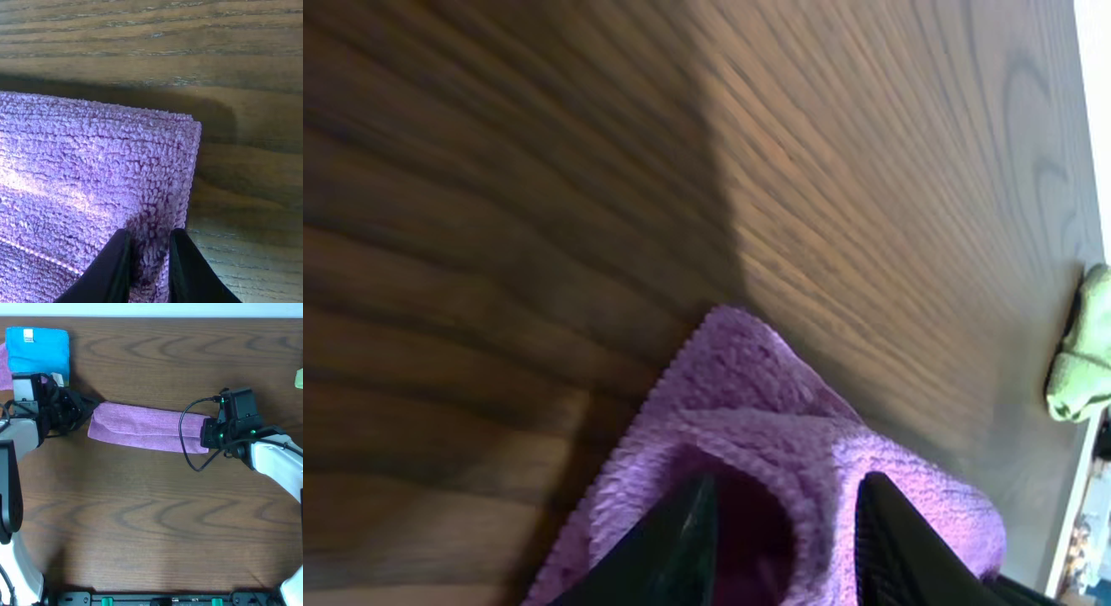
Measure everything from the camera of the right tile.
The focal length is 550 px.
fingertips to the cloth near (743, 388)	5cm
